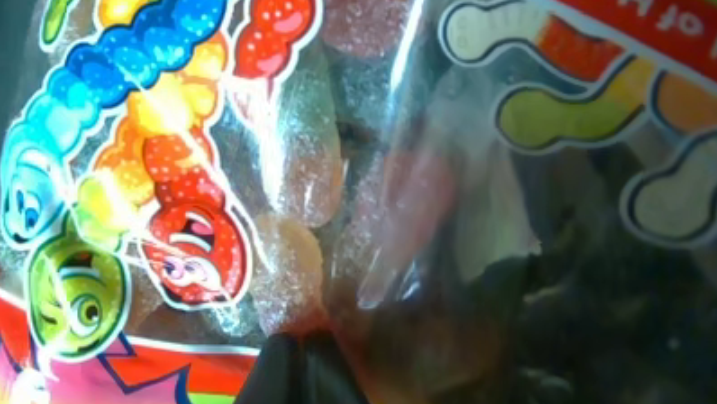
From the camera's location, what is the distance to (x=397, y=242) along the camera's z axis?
0.291 feet

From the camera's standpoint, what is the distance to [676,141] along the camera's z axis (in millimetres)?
80

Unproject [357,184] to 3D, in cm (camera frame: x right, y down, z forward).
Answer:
(0.0, -0.3, 8.9)

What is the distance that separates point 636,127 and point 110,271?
8.1cm

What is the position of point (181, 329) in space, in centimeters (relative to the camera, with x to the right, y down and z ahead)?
(-2.9, 2.1, 9.4)

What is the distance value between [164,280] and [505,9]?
0.213 ft

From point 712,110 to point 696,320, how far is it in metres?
0.027

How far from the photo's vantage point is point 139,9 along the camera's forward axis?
0.086 meters

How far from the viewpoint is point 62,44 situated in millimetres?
90

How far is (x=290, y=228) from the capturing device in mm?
89

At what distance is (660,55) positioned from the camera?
0.256 feet

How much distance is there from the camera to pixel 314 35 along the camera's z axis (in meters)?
0.085

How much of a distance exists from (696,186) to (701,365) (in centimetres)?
2.4

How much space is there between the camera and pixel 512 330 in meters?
0.087

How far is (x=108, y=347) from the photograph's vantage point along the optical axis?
0.312 feet

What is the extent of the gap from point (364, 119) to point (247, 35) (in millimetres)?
22

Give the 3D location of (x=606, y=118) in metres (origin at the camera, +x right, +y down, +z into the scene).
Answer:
(0.033, -0.011, 0.081)
